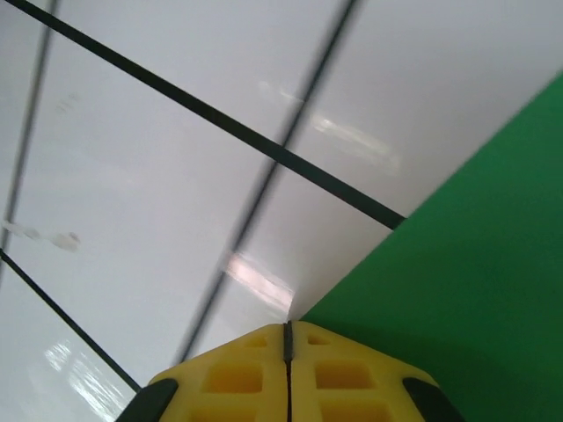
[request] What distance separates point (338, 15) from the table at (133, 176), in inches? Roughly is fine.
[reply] approximately 3 in
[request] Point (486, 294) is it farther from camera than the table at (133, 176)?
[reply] nope
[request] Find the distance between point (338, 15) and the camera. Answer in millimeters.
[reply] approximately 79 mm
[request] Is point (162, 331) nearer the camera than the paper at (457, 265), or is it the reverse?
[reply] the paper at (457, 265)
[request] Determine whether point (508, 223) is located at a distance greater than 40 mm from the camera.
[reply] yep
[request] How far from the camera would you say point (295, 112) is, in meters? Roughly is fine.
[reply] approximately 0.09 m
